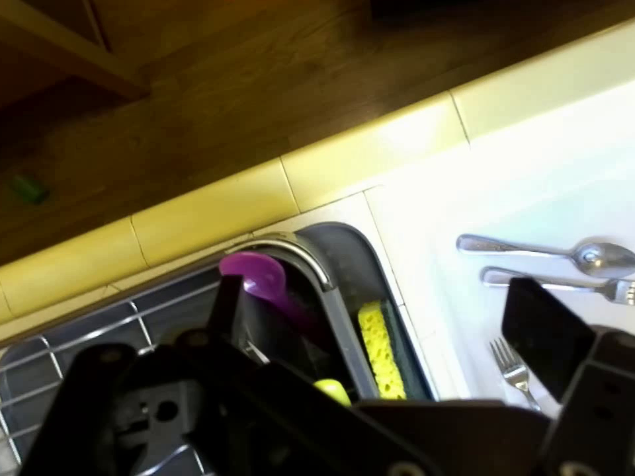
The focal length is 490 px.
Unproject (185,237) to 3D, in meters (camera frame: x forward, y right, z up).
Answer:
(0.444, -0.123, 0.000)

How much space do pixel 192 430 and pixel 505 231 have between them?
0.542 metres

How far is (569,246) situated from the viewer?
58.6 cm

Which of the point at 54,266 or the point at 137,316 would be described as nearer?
the point at 137,316

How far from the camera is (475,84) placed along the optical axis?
16.33 inches

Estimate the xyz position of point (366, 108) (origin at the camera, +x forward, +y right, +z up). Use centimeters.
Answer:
(129.5, 12.8, 34.1)

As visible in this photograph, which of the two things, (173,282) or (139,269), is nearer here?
(173,282)

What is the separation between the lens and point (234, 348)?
0.113m

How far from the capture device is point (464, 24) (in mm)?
1248

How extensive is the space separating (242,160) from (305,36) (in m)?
0.372

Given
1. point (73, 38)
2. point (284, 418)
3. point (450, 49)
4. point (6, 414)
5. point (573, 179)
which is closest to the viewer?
point (284, 418)

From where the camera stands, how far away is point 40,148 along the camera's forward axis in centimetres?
142.6

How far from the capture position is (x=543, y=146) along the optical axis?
427 millimetres

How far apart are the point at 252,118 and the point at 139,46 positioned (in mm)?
395

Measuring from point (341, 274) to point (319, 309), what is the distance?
0.069 metres

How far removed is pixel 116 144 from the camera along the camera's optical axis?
4.571 feet

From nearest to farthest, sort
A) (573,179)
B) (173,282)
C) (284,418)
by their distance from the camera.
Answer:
(284,418), (173,282), (573,179)

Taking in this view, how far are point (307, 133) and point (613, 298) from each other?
2.942ft

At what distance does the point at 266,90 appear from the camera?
52.23 inches

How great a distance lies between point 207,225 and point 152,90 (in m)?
1.078

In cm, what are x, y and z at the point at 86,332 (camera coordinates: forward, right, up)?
(41.1, -20.3, -8.3)

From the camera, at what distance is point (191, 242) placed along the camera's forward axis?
0.444m

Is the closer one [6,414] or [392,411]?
[392,411]
